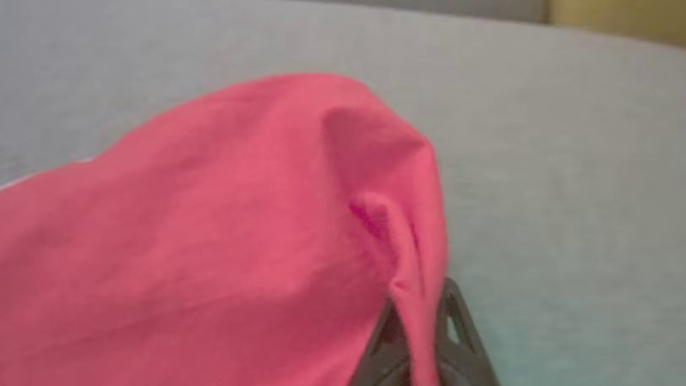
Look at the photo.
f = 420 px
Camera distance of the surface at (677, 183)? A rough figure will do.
approx. 161 mm
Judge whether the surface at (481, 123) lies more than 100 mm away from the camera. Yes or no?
yes
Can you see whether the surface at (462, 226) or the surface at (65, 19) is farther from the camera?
the surface at (65, 19)
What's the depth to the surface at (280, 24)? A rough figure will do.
approx. 250 mm
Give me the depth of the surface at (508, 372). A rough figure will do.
approx. 117 mm
